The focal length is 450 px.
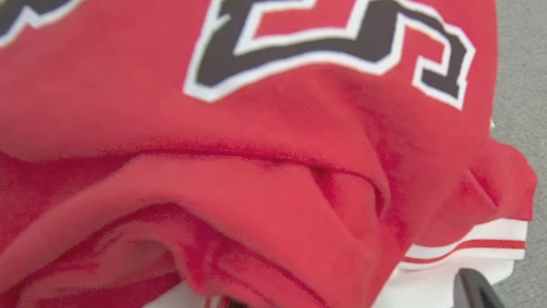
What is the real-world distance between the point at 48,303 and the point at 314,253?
68mm

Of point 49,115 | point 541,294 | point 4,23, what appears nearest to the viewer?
point 49,115

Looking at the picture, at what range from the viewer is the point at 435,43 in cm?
9.6

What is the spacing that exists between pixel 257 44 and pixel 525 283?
0.137 metres

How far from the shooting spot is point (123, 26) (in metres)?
0.099

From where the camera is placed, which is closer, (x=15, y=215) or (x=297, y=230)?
(x=297, y=230)

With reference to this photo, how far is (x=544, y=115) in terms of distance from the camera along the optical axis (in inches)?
7.98

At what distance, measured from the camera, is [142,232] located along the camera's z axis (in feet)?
0.284

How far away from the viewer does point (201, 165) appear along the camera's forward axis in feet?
0.273

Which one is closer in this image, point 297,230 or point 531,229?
point 297,230

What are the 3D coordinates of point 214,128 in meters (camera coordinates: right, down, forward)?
(-0.010, -0.004, 0.085)

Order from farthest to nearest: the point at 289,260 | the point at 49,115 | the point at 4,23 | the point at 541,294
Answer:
1. the point at 541,294
2. the point at 4,23
3. the point at 49,115
4. the point at 289,260

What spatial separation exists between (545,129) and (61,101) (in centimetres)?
19.4

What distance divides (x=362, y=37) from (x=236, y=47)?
0.023 metres

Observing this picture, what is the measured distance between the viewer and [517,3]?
0.254 m

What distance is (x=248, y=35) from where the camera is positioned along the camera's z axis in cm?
9.1

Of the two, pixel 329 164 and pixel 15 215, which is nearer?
pixel 329 164

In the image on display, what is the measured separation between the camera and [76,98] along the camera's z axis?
0.096 metres

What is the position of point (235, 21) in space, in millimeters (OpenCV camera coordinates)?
(-6, -24, 93)

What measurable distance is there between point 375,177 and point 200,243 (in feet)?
0.117

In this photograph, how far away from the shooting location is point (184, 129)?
86 mm

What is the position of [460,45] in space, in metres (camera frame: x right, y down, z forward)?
(0.041, -0.024, 0.099)
